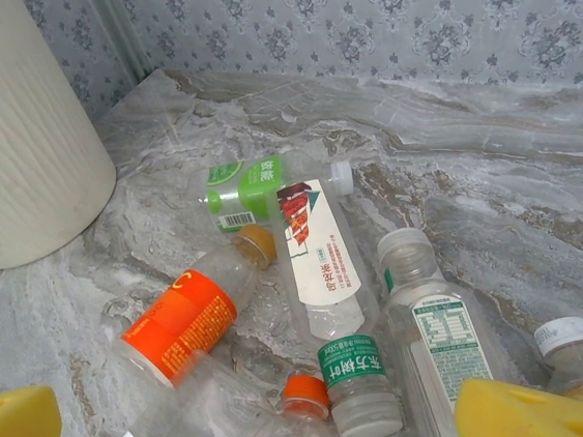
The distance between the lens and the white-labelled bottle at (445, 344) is 236 millimetres.
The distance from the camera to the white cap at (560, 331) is 236 millimetres.
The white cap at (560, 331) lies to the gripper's right.
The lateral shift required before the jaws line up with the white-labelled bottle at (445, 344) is 112 millimetres right.
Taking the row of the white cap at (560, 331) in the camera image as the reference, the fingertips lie below it.
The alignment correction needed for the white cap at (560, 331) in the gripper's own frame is 181 millimetres right and 73 millimetres down.
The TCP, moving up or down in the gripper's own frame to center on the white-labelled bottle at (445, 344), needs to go 79 millimetres down.
